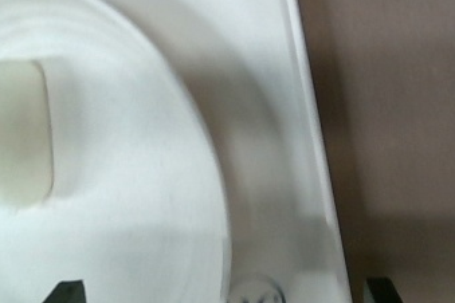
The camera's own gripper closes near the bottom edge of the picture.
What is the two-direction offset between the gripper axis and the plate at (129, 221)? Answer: 4.5 cm to the left and 0.2 cm up in the gripper's frame.
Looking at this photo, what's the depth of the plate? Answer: Around 22.3 cm.
